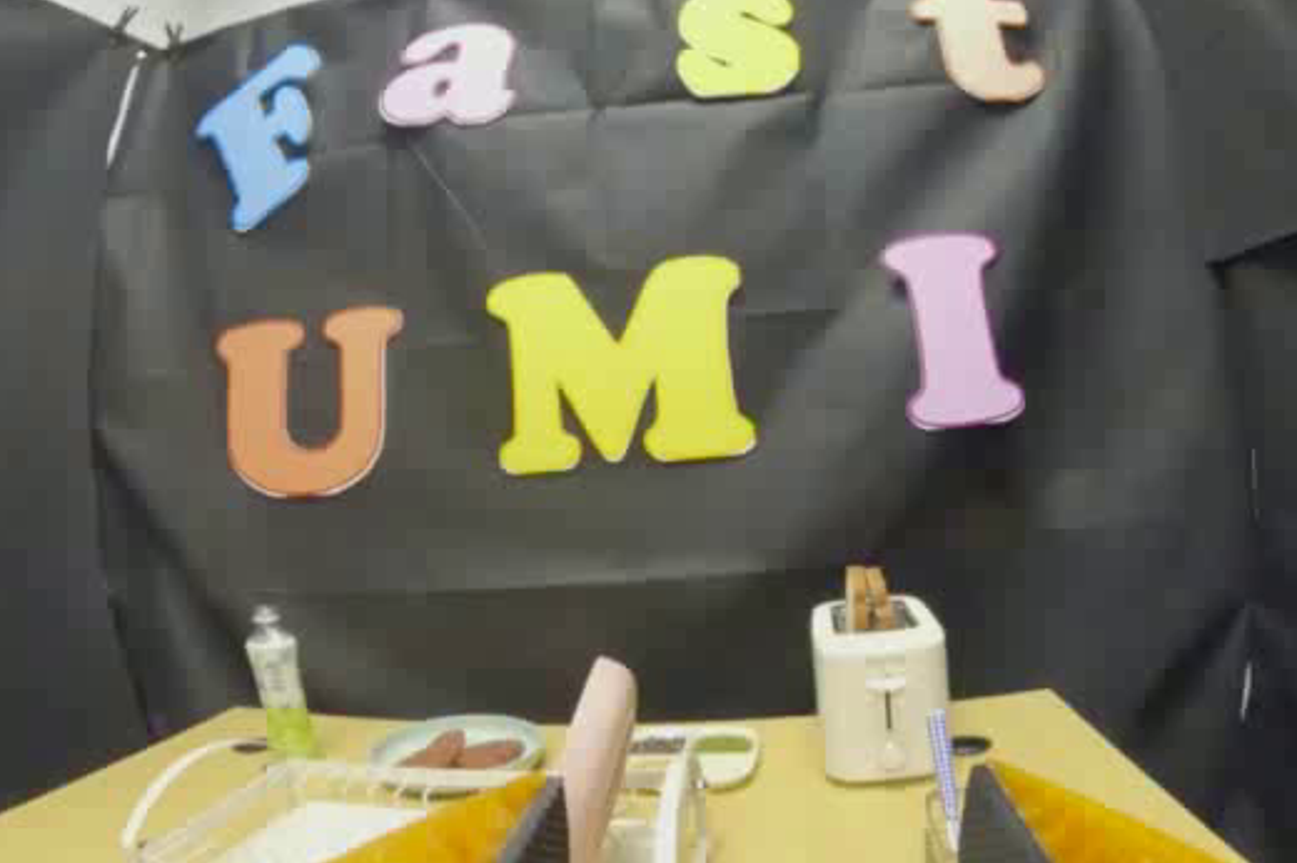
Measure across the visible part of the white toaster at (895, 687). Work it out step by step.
Physical size: about 12.0 cm
Opposite edges: (816, 696), (945, 682)
Size in the image = sqrt((945 - 816)^2 + (696 - 682)^2) = 130 px
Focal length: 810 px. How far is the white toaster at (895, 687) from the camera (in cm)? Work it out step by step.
Distance from the camera = focal length * physical size / size in the image = 810 * 12.0 / 130 = 74.8 cm
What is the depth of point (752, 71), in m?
1.073
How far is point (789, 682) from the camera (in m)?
1.047
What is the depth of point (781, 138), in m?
1.077
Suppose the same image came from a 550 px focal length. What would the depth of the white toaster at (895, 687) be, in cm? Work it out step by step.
Distance from the camera = focal length * physical size / size in the image = 550 * 12.0 / 130 = 50.8 cm
